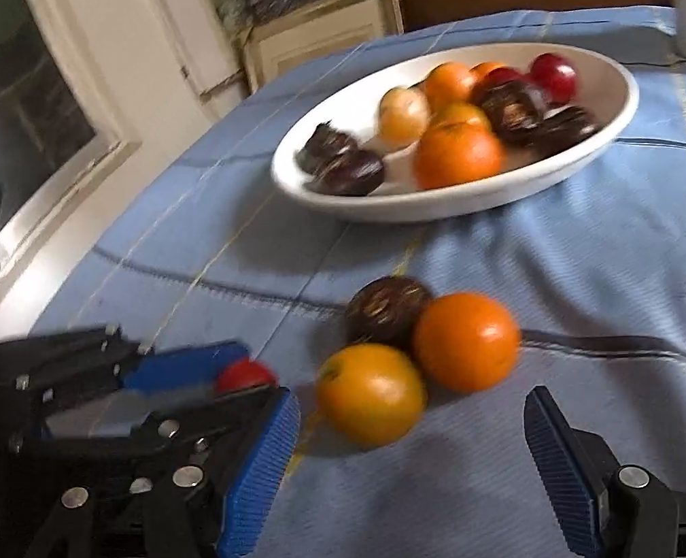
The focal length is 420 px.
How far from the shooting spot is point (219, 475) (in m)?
0.080

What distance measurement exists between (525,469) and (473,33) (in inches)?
22.36

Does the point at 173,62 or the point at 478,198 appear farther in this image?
the point at 173,62

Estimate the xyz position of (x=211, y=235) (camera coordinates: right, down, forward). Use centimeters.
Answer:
(-11.2, -3.6, 34.0)

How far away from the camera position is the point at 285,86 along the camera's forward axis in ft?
2.024

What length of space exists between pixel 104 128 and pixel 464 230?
4.727 feet

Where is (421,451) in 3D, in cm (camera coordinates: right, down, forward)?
(2.7, 6.2, 14.0)

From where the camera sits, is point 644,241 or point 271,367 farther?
point 271,367

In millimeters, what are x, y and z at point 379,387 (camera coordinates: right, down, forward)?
(11, 35, 132)

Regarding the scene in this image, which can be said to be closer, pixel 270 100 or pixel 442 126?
pixel 442 126

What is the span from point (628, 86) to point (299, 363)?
0.816 ft

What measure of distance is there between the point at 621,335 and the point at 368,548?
0.398 ft

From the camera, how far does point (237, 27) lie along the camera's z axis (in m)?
1.408

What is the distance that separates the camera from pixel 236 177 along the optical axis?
0.411 metres

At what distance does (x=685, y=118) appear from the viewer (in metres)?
0.204

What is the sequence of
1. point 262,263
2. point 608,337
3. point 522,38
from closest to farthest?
point 608,337, point 262,263, point 522,38

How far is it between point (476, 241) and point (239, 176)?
28.2 centimetres

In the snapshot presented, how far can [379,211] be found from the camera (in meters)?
0.200

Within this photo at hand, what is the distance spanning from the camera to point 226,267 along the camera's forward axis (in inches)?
11.45

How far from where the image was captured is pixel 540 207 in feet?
0.653

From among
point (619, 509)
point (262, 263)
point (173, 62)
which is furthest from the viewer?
point (173, 62)

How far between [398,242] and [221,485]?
6.79 inches

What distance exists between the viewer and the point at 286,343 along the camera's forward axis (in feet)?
0.688
